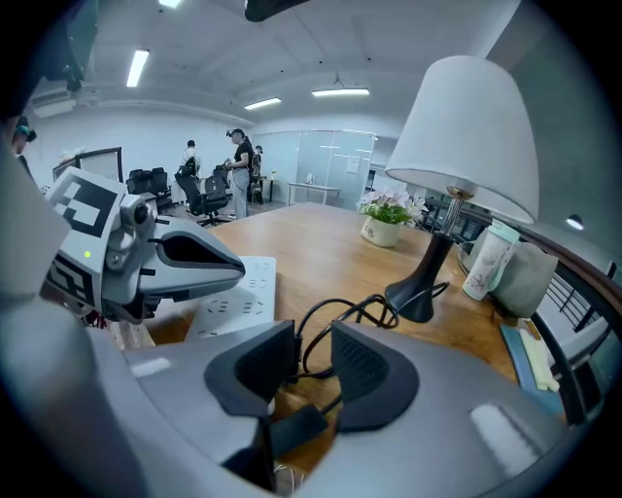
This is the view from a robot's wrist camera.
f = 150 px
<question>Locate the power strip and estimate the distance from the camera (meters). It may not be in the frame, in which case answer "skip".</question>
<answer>column 228, row 298, 0.16 metres</answer>
